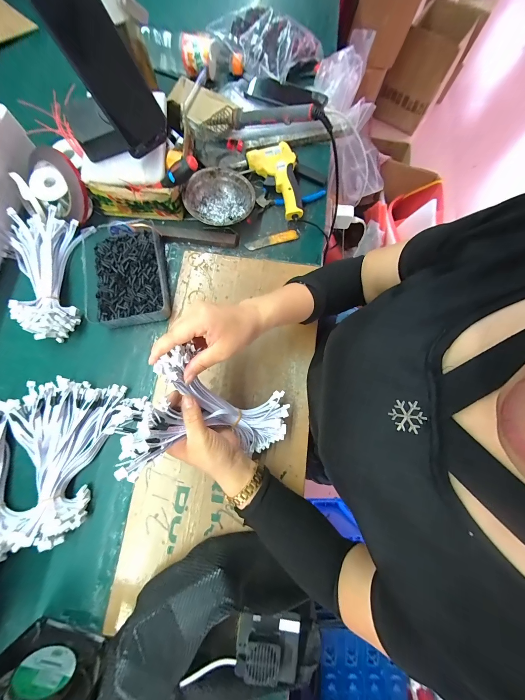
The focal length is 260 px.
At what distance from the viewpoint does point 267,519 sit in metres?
0.32

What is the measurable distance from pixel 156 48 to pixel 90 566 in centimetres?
101.6

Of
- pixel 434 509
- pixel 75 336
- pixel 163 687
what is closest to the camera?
pixel 434 509

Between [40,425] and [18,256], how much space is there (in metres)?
0.31

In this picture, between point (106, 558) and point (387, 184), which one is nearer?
point (106, 558)

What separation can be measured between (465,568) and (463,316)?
174mm

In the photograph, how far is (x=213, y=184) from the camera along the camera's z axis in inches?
19.96

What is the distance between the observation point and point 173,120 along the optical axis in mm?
487

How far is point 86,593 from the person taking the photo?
37.6 centimetres

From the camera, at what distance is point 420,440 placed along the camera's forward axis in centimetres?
20.3

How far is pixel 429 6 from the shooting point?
99.8 cm

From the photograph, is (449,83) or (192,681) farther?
(449,83)

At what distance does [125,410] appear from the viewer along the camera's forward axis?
0.40 metres

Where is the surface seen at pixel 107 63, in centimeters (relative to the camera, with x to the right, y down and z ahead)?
(-20.9, -38.6, 34.7)

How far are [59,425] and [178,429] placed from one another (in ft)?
0.79

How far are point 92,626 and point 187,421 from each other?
0.35 m

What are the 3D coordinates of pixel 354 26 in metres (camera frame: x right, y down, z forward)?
(0.451, -1.594, 1.269)

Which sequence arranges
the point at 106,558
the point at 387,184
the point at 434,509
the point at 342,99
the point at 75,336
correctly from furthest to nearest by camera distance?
1. the point at 387,184
2. the point at 342,99
3. the point at 75,336
4. the point at 106,558
5. the point at 434,509

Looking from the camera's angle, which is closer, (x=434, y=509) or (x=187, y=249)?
(x=434, y=509)

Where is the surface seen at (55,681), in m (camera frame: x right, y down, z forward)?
(-0.238, 0.381, 0.296)

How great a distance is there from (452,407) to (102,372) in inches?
19.09

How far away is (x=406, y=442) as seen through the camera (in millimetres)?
209

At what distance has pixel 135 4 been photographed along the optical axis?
17.01 inches
